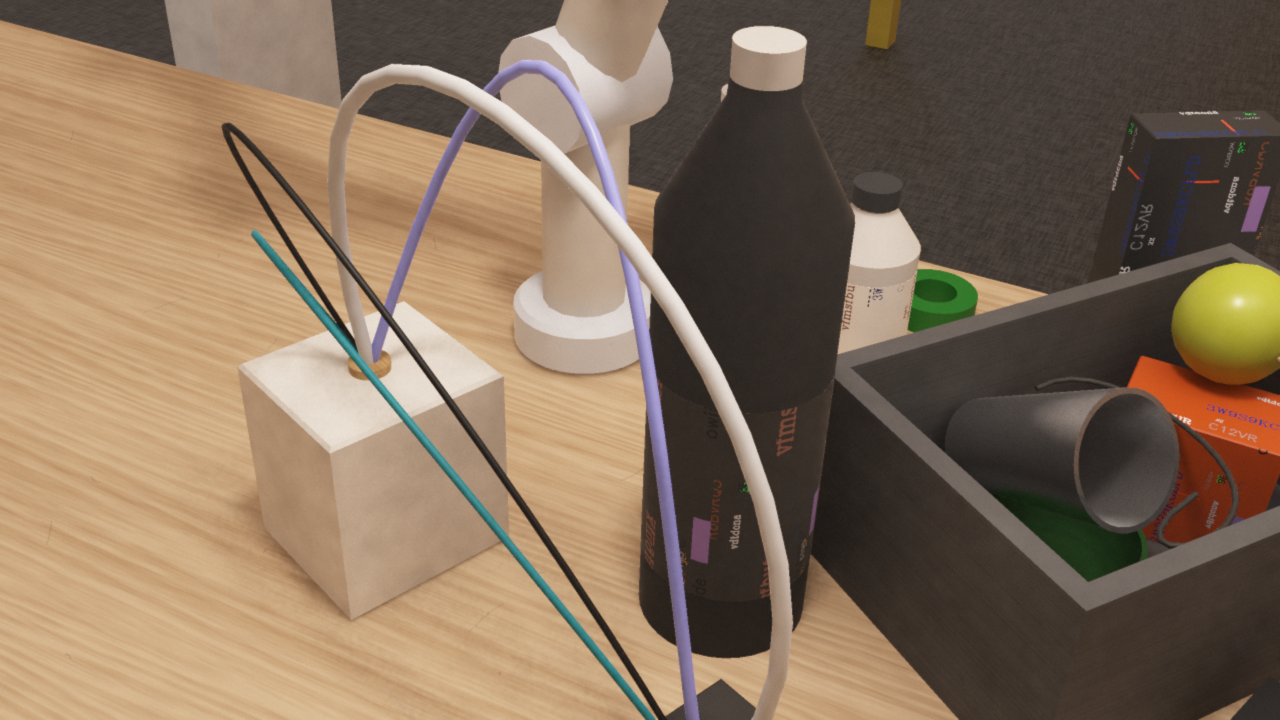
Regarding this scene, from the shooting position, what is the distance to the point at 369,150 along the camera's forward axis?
3.787ft

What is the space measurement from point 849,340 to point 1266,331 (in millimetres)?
245

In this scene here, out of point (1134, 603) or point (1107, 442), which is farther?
point (1107, 442)

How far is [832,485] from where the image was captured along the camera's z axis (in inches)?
27.93

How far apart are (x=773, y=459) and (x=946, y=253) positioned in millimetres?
1942

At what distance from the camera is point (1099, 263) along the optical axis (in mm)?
883

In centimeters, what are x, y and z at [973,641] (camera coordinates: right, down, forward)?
(15.6, 13.1, 62.7)

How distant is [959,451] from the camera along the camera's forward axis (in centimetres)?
72.9

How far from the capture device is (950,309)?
36.67 inches

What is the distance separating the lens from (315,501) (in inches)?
26.43

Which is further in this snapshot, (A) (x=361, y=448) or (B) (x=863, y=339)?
(B) (x=863, y=339)

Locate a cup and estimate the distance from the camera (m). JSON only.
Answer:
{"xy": [1046, 448], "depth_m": 0.661}

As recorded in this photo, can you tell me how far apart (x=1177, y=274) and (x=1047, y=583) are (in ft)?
0.965

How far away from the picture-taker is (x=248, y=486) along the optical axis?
0.783m

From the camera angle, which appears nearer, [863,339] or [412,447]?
[412,447]

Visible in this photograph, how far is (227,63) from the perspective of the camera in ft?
6.936

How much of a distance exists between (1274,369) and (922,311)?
9.95 inches

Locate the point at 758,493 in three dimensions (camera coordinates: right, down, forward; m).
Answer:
(0.043, 0.048, 0.481)
